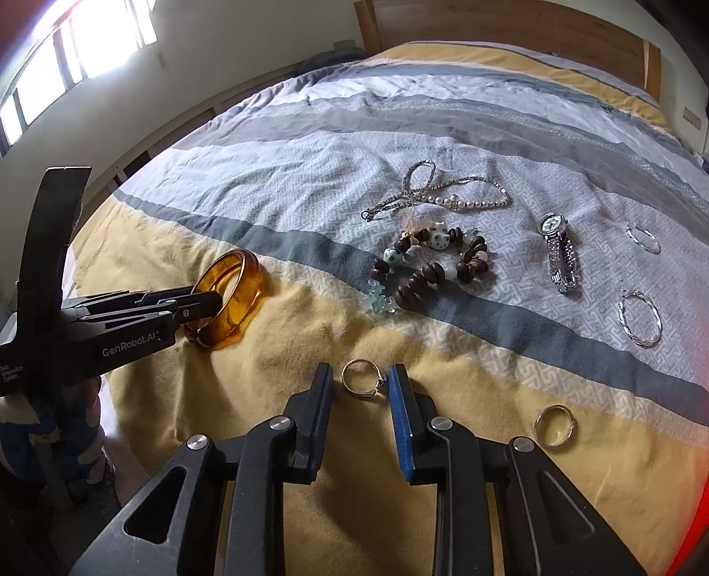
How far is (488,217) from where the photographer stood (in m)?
0.169

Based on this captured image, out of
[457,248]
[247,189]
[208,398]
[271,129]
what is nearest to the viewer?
[208,398]

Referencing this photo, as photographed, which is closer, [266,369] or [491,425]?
[491,425]

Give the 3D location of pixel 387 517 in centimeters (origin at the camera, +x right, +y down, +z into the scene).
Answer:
(1.0, 8.3, 8.0)

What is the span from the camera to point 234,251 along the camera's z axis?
18.0cm

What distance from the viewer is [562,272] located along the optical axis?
13.4cm

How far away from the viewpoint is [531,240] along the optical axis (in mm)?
151

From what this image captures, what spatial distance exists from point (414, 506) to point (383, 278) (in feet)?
0.370

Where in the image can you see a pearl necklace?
(443, 195)

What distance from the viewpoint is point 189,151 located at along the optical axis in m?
0.463

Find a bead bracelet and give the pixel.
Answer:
(437, 266)

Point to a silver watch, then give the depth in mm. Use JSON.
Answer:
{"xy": [559, 257], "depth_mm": 140}

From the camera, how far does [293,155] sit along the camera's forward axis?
28.3 cm

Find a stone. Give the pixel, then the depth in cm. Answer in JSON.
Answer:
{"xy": [364, 379], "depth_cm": 11.9}

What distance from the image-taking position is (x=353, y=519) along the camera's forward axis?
0.081 metres

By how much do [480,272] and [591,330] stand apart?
7.5cm

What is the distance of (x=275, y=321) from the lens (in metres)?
0.143

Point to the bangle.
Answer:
(239,288)

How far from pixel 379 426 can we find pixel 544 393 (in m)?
0.078

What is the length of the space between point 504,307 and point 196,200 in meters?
0.345

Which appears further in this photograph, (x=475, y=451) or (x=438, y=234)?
(x=438, y=234)

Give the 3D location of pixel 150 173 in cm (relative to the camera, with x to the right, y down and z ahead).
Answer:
(-50.2, -30.5, 45.1)

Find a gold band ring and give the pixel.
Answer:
(554,426)
